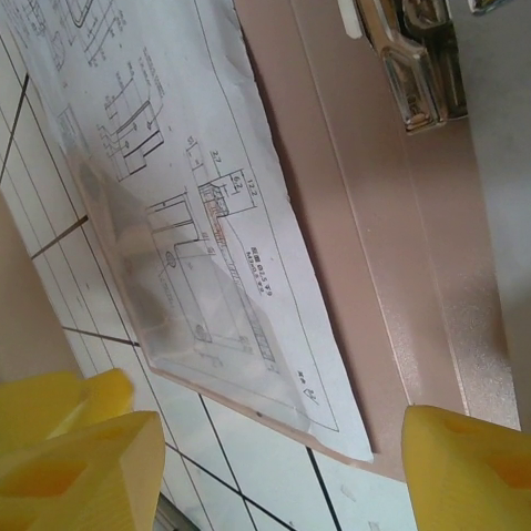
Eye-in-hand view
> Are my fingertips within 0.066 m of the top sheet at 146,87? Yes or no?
No
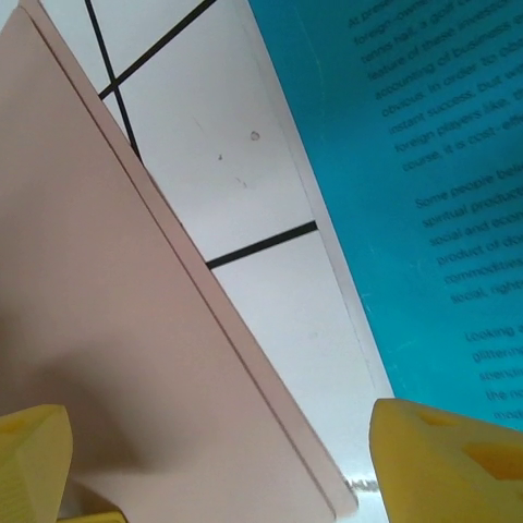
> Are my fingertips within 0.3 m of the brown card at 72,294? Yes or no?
Yes
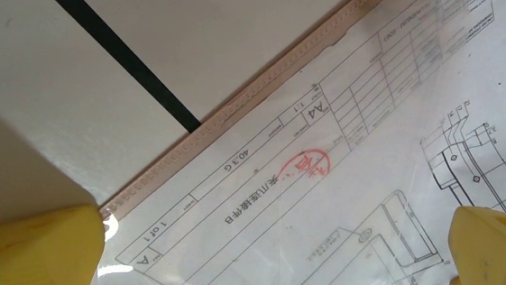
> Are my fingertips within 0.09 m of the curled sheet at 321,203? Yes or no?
Yes
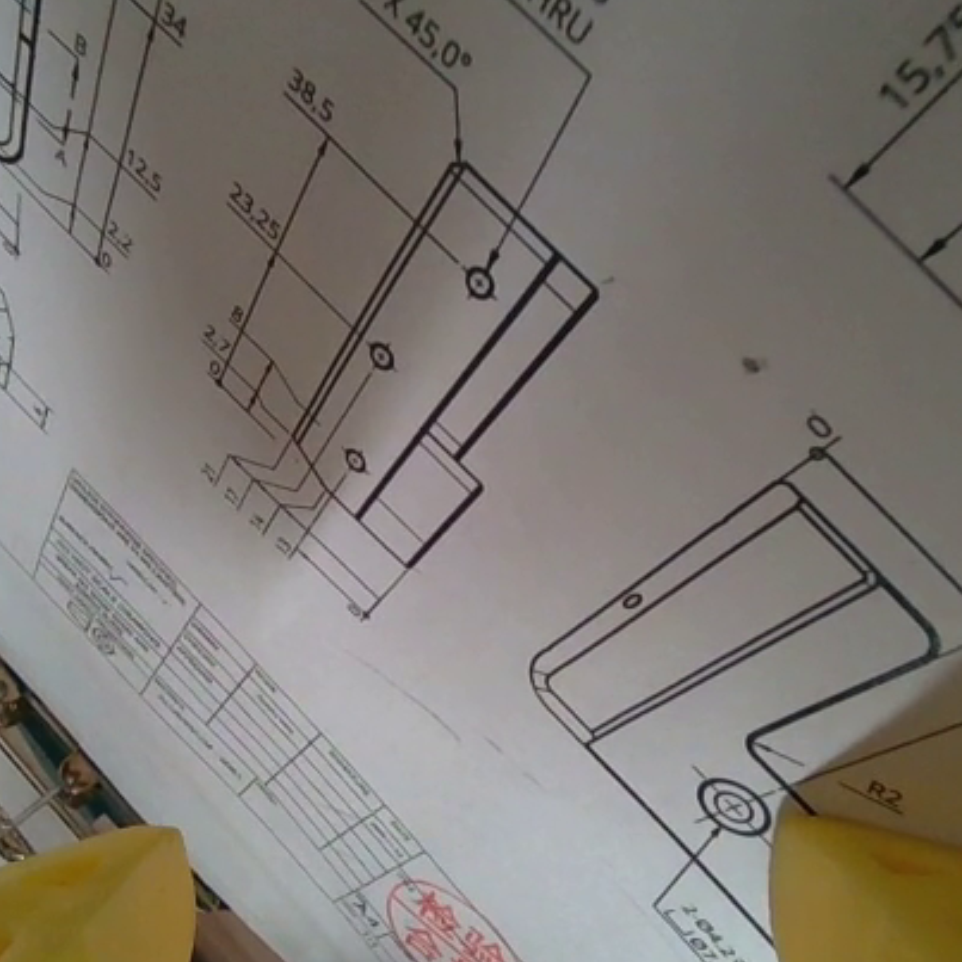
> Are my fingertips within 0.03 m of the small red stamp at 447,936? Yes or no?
No
